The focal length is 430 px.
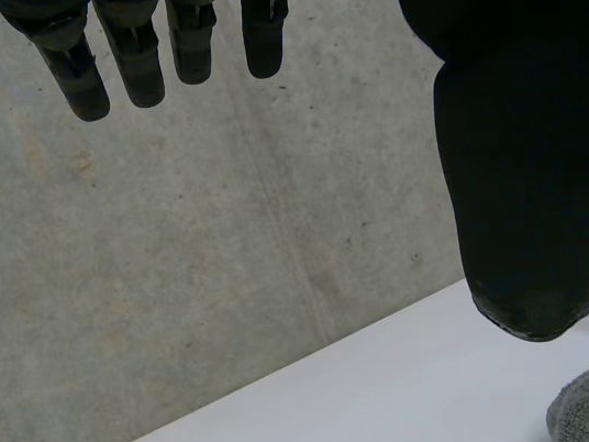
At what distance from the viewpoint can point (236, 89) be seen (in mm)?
679

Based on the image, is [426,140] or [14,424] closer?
[14,424]

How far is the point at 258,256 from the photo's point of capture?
0.694m

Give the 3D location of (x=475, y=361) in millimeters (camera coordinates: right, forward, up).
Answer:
(236, 562, -184)

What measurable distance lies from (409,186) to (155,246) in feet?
1.466

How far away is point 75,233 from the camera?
1.994ft

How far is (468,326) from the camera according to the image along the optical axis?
64.6 cm

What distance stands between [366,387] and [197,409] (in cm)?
27.1

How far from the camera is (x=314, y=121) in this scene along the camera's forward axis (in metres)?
0.721

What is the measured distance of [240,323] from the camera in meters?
0.686

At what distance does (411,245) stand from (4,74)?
683mm

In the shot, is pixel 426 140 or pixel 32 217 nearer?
pixel 32 217

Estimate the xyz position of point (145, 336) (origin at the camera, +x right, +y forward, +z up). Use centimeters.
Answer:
(-22.6, 64.0, -17.6)

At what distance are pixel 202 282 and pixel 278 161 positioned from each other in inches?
8.96

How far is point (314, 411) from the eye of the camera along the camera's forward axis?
581 millimetres

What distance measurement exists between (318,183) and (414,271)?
244 millimetres

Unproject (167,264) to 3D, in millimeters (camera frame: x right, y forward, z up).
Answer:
(-194, 649, -66)

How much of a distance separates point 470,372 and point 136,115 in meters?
0.580

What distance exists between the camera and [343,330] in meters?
0.742

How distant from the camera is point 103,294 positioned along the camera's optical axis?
2.036ft
